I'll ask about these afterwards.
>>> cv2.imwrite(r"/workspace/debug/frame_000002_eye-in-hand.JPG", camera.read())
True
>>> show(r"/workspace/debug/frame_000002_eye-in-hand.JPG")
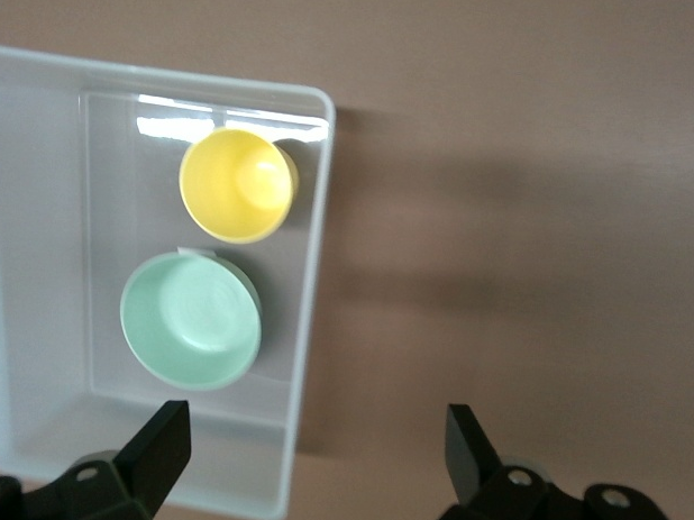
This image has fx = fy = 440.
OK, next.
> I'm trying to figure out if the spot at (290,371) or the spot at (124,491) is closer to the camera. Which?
Closer: the spot at (124,491)
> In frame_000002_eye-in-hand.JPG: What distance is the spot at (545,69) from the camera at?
Somewhere near 334 millimeters.
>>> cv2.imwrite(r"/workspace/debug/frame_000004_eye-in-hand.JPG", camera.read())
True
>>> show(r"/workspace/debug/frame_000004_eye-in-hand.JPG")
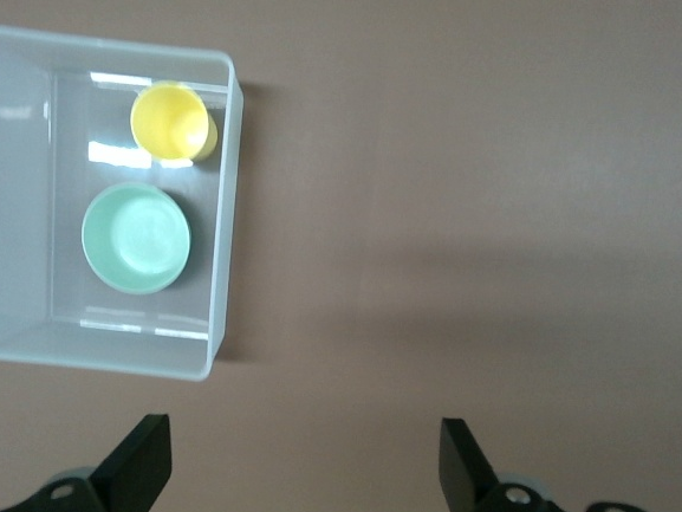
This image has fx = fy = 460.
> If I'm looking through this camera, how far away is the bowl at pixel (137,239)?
The camera is 550 millimeters from the bowl at pixel (137,239).
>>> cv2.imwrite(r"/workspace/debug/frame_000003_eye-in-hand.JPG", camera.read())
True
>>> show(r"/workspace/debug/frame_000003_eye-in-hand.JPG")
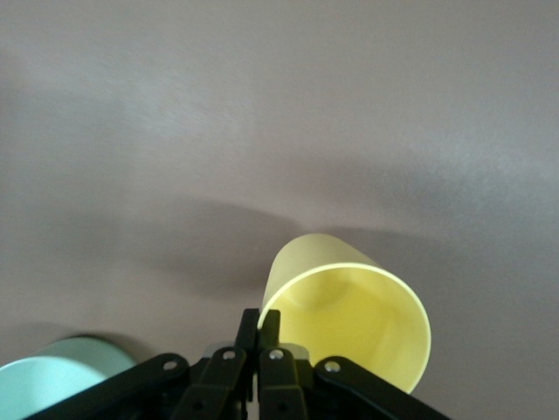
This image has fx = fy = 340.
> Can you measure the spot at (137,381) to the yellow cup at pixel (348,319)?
Around 145 millimeters.
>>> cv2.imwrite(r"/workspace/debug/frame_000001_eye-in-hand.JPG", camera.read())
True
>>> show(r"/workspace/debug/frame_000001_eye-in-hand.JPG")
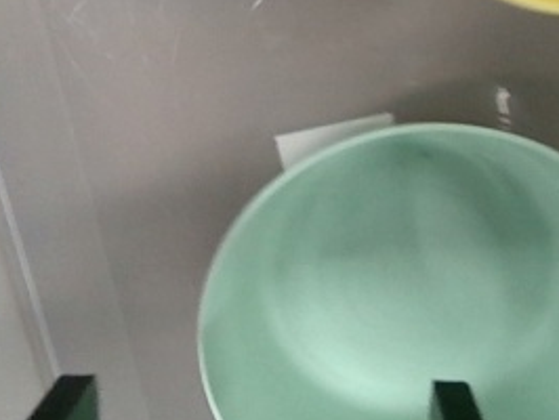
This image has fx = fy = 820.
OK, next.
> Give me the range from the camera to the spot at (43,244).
It's about 267 millimeters away.
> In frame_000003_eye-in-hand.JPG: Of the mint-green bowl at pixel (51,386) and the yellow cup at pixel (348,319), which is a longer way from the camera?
Probably the mint-green bowl.
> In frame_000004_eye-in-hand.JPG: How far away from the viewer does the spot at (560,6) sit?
It's 526 millimeters away.
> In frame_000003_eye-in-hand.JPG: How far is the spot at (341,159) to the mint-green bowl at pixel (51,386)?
The distance is about 306 millimeters.
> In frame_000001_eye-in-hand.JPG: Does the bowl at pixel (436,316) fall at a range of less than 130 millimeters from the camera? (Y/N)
N
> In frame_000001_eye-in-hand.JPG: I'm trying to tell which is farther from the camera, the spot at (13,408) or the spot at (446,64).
The more distant is the spot at (13,408).
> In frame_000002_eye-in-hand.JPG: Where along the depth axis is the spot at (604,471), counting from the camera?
Maybe 410 millimeters.
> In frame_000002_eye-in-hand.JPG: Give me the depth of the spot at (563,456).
Depth: 410 millimeters.
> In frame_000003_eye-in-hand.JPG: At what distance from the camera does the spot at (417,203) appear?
Around 255 millimeters.
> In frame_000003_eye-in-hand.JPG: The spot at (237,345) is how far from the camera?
Maybe 127 millimeters.
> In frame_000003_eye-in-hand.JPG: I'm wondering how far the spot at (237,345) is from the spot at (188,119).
Straight line: 173 millimeters.
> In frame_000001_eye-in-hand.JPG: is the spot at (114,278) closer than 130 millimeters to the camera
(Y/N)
N
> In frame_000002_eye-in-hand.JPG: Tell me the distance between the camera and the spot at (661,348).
Around 378 millimeters.
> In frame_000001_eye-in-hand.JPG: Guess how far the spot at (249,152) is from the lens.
Somewhere near 251 millimeters.
